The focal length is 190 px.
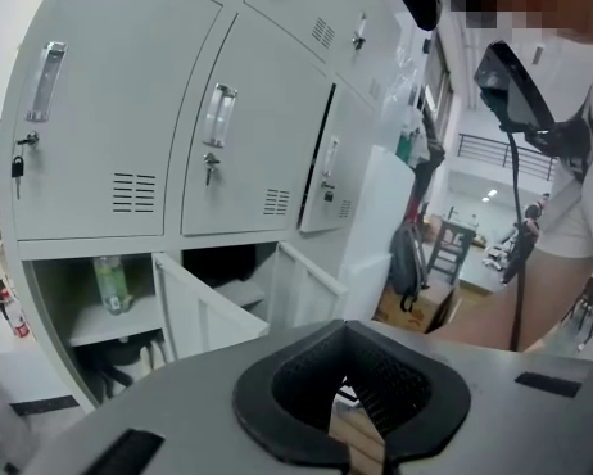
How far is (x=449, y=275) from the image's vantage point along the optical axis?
1.780 meters

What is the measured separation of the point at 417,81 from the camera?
4.993ft

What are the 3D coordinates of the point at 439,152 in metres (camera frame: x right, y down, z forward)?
(1.240, -0.762, 1.313)

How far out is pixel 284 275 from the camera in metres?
0.529

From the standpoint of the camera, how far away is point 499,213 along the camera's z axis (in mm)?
3601

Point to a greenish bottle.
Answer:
(112,280)

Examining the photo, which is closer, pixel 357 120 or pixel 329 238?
pixel 357 120

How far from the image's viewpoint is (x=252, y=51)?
28.7 cm

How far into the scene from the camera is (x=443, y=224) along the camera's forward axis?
6.106ft

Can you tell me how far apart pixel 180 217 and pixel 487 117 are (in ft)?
24.195

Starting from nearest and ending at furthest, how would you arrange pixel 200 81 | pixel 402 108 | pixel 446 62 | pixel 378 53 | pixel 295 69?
pixel 200 81, pixel 295 69, pixel 378 53, pixel 402 108, pixel 446 62

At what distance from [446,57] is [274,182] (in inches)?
219.91

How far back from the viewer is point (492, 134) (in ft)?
11.025

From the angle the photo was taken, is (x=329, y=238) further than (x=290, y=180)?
Yes

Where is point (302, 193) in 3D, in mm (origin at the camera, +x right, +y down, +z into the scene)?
(14, -120, 519)

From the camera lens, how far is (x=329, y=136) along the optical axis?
0.486 m

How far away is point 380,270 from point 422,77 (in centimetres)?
241.7

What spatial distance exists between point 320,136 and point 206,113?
0.292 meters
